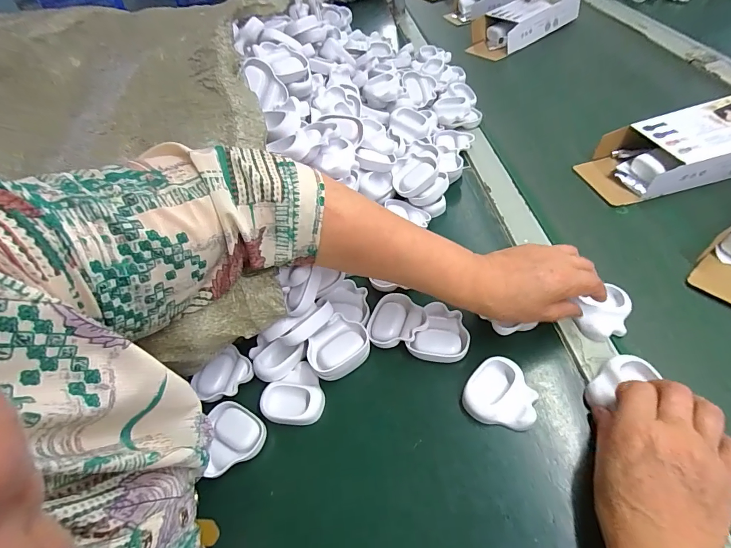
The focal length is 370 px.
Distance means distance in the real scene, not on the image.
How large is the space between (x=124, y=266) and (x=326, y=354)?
7.77 inches

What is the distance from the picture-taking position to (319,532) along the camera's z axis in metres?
0.30

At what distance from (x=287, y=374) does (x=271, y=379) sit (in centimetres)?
1.7

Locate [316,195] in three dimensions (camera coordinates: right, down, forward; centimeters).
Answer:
(-4.1, -6.5, 30.9)

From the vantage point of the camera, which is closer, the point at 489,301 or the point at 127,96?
the point at 489,301

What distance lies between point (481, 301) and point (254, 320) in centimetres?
21.1

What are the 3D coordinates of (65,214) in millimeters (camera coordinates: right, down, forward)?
(-169, -34, 210)

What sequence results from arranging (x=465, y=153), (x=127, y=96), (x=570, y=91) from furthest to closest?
(x=570, y=91) → (x=465, y=153) → (x=127, y=96)

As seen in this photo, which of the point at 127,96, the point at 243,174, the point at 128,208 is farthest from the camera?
the point at 127,96

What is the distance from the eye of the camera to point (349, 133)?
1.477 feet

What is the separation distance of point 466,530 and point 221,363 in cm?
28.0

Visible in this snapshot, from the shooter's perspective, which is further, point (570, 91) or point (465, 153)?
point (570, 91)

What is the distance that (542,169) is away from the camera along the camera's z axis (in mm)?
968

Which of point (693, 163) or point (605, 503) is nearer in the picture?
point (605, 503)

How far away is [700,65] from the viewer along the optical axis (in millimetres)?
629

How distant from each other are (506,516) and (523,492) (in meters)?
0.02

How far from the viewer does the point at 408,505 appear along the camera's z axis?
0.31m

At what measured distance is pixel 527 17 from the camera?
2.448 feet

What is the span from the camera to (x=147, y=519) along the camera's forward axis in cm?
23.3

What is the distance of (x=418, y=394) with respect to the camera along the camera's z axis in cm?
36.5

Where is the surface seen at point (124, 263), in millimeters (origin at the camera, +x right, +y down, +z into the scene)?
(-150, -7, 231)

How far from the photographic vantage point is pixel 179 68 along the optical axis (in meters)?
0.44

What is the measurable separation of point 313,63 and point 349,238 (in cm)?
36.7
